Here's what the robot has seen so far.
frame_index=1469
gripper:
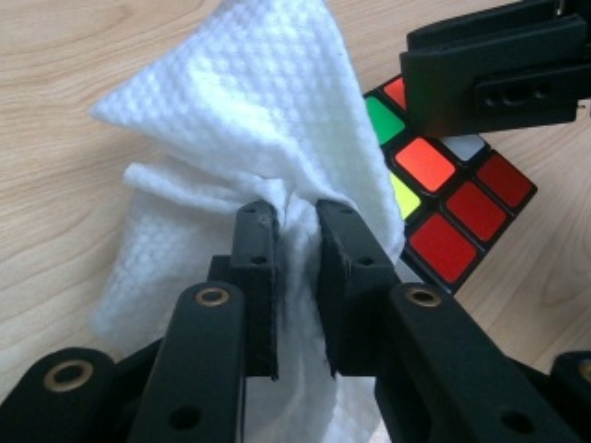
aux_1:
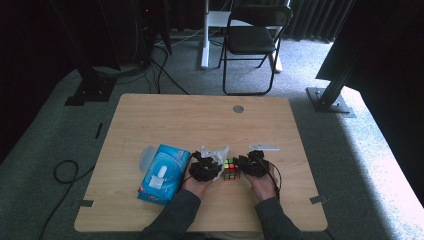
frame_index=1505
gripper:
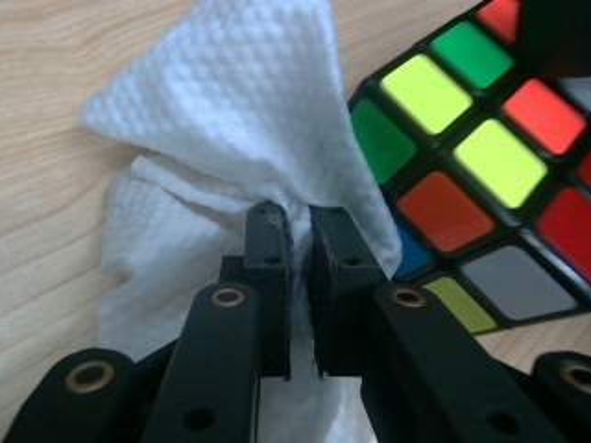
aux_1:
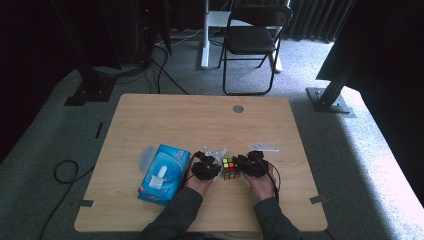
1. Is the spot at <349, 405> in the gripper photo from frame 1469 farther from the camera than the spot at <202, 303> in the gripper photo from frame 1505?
yes
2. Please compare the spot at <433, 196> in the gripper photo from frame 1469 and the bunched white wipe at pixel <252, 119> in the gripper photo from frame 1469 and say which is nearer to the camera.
bunched white wipe at pixel <252, 119> in the gripper photo from frame 1469
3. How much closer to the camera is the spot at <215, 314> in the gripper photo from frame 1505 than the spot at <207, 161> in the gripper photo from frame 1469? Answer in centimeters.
3.0
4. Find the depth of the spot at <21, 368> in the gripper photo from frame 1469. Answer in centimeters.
10.8
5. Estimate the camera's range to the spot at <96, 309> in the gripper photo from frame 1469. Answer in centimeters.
11.8
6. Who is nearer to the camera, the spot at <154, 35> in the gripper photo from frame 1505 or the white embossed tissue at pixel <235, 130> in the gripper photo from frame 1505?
white embossed tissue at pixel <235, 130> in the gripper photo from frame 1505
